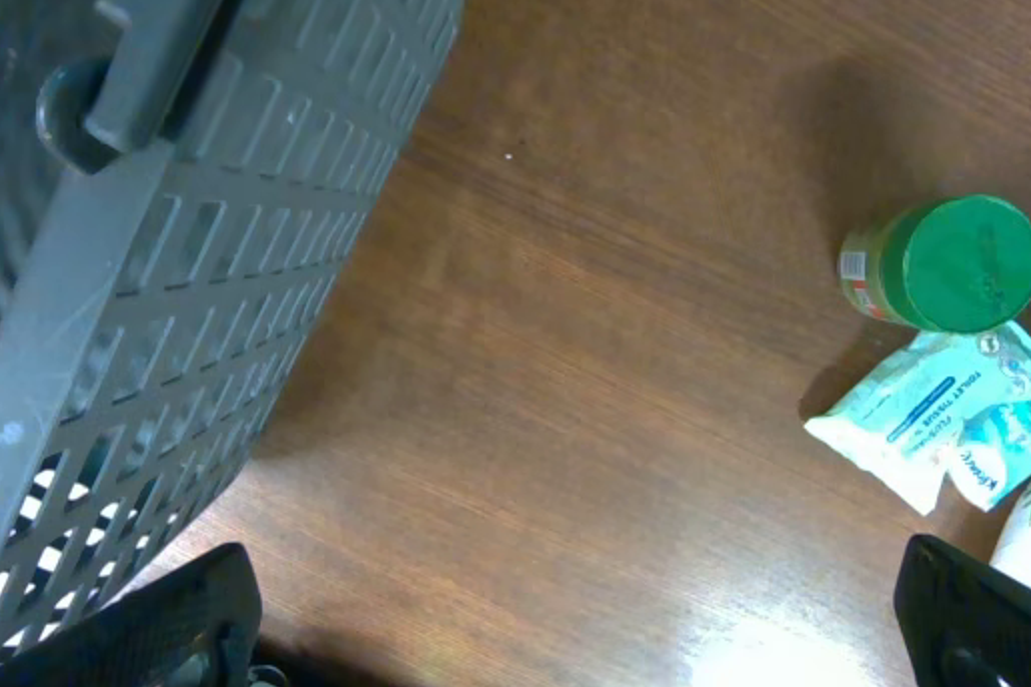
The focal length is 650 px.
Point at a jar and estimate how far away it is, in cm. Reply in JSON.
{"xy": [937, 267], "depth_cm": 30.5}
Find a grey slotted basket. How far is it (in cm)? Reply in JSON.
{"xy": [195, 241], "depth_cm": 18.2}
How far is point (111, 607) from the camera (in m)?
0.07
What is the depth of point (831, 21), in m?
0.37
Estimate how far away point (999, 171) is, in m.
0.38
